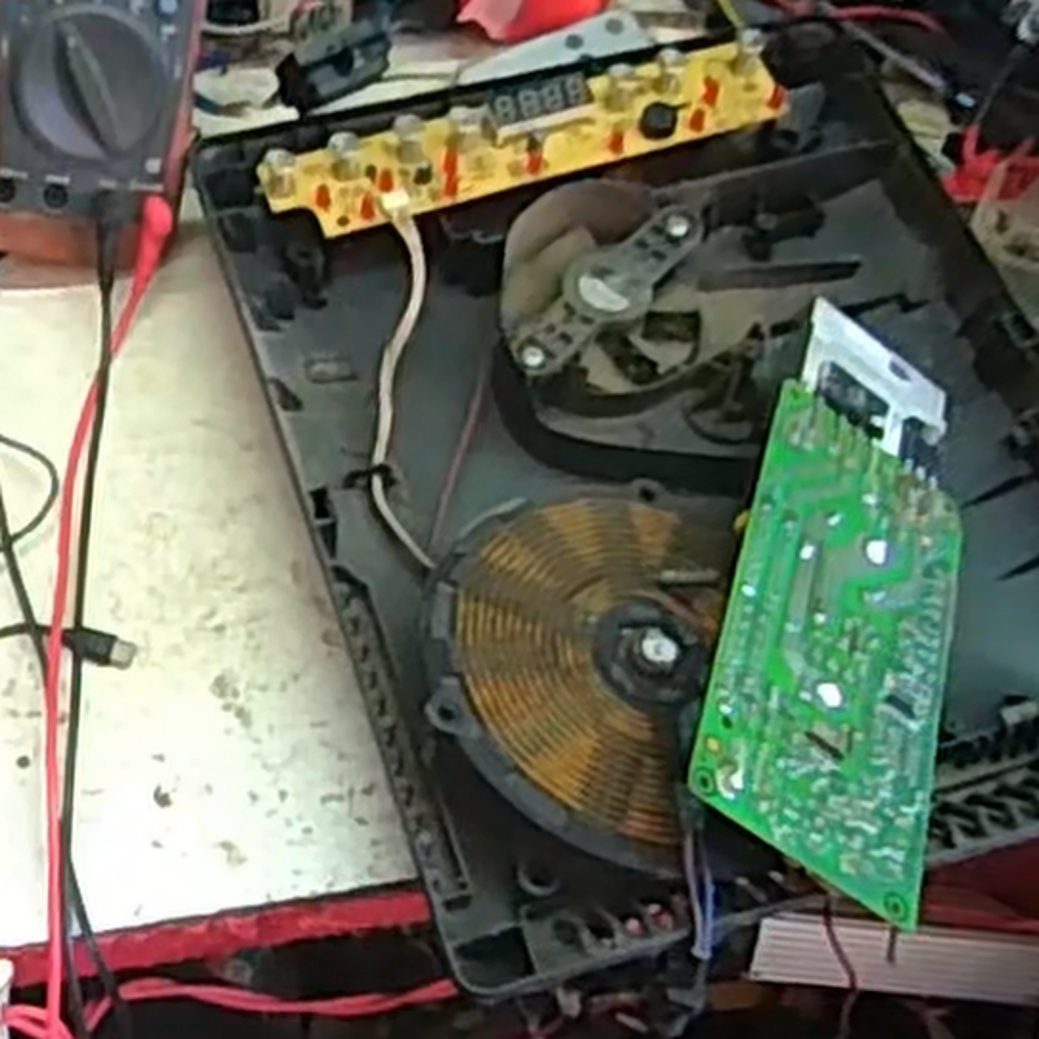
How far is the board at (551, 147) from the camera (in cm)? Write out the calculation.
Edge pixels: (268, 202), (767, 70)
Actual size ≈ 19.9 cm
Size in pixels = √((767 − 268)² + (202 − 70)²) = 516 px
Focal length ≈ 1460 px
Depth = focal length × actual size / size in pixels = 1460 × 19.9 / 516 = 56.3 cm
